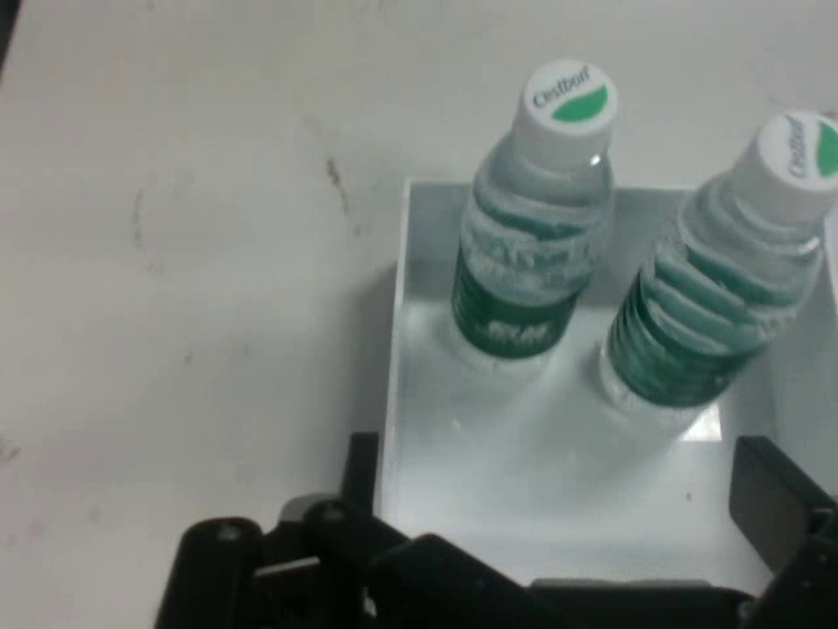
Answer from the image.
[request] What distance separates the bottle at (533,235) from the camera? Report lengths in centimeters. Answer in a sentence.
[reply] The z-distance from the camera to the bottle at (533,235) is 31.3 cm.
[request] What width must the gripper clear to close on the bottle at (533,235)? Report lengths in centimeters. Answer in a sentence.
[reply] In reality, the bottle at (533,235) is 5.7 cm wide.
